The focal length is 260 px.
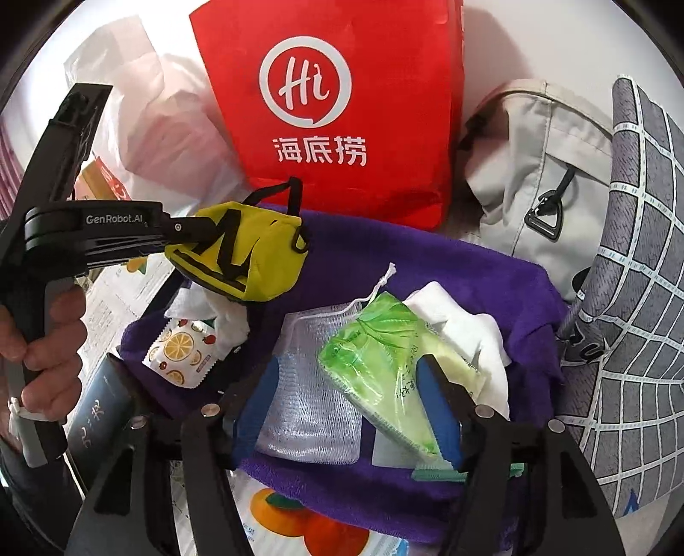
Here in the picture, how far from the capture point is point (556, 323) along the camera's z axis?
0.145 m

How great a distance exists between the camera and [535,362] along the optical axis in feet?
0.447

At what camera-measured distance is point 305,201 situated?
26.3 centimetres

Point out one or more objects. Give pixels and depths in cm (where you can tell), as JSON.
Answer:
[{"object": "checked grey cloth", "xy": [641, 257]}, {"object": "grey bag", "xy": [535, 163], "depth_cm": 15.0}, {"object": "red tote bag", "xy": [342, 64], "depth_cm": 13.6}, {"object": "white mesh drawstring bag", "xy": [299, 385]}, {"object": "purple towel", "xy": [492, 274], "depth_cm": 19.1}, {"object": "orange-print packet", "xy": [184, 347], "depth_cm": 18.0}]

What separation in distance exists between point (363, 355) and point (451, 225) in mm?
201

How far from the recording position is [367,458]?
14.2 cm

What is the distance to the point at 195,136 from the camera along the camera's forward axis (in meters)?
0.233

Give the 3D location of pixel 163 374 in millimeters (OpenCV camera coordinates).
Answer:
(-141, 64, 158)

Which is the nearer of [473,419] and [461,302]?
[473,419]

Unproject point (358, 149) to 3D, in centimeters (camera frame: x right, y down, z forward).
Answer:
(0.8, -11.6, 19.3)

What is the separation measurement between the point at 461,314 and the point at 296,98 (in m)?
0.204

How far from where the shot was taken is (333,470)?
0.138m

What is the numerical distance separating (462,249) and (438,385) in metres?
0.142

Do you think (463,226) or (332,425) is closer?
(332,425)

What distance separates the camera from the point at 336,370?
12.8cm

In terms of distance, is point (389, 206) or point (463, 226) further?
point (463, 226)

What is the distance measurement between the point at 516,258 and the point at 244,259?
0.680 ft

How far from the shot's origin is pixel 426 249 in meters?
0.210
